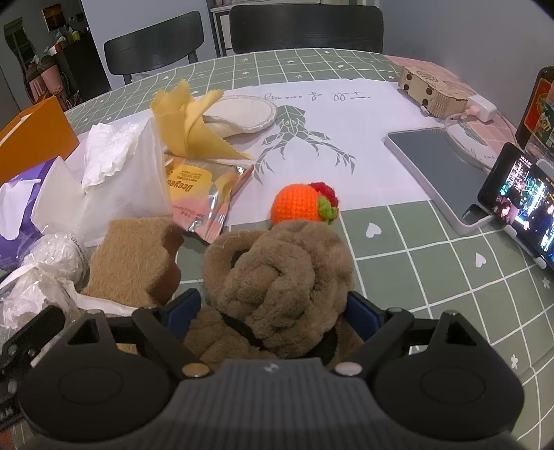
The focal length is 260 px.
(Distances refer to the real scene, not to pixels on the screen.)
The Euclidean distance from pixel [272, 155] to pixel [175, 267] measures 15.1 cm.
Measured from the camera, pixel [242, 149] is 26.7 cm away.
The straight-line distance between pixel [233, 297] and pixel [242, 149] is 18.3 cm.
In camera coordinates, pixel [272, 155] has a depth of 26.0 cm.
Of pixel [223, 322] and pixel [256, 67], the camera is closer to pixel [223, 322].
